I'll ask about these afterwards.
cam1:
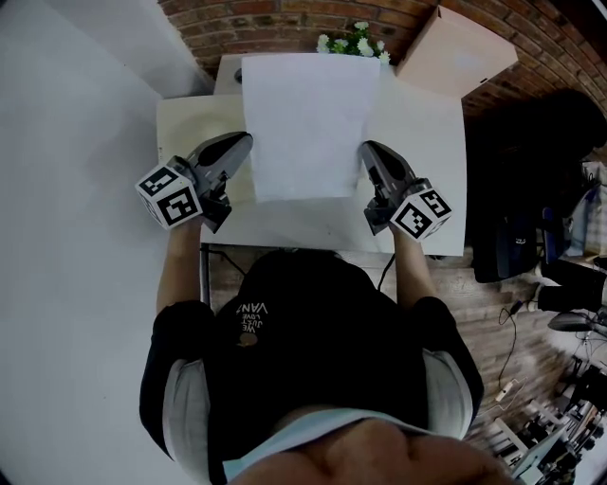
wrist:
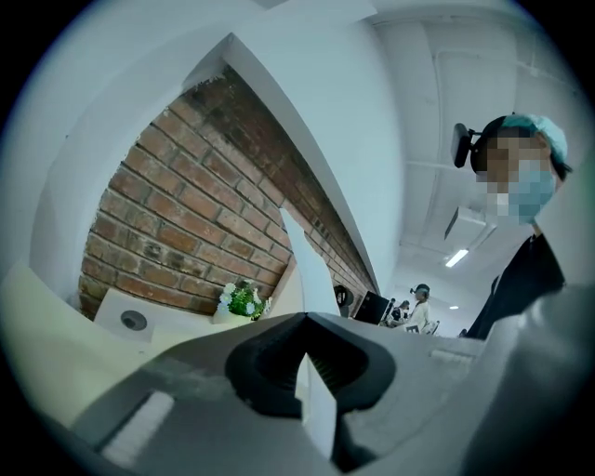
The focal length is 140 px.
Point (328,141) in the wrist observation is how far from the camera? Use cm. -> 40.2 centimeters
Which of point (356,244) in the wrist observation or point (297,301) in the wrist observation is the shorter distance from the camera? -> point (297,301) in the wrist observation
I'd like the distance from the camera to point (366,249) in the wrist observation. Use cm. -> 99.2 centimeters
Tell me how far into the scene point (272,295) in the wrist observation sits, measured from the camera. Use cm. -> 58.5 centimeters
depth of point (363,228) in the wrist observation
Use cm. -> 81.5 centimeters
